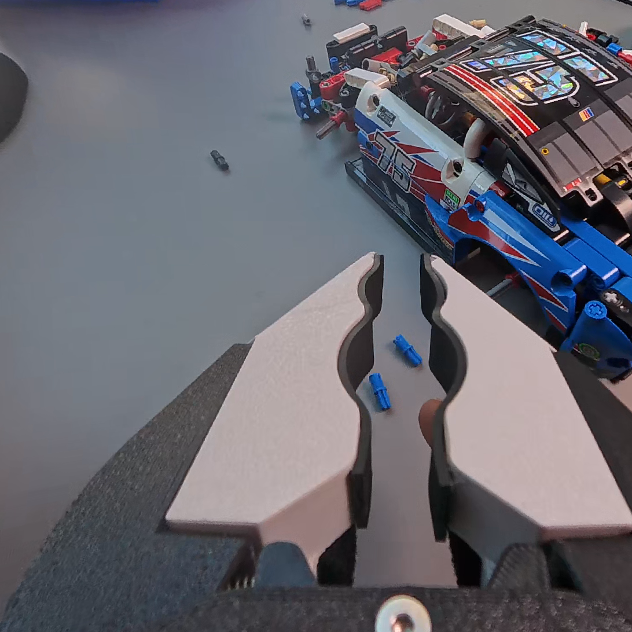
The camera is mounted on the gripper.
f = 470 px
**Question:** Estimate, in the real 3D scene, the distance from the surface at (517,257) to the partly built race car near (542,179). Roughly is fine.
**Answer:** 3 centimetres.

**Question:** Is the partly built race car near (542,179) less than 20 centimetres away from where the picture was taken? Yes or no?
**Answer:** Yes.

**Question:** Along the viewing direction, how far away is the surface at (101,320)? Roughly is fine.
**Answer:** 25 centimetres.

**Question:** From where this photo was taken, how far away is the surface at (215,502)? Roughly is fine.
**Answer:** 7 centimetres.

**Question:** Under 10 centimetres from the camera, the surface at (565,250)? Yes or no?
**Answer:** No.

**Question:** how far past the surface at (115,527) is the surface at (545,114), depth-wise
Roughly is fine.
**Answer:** 10 centimetres.

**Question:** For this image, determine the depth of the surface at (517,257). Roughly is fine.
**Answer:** 17 centimetres.

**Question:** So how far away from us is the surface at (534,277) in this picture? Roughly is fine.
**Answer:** 16 centimetres.

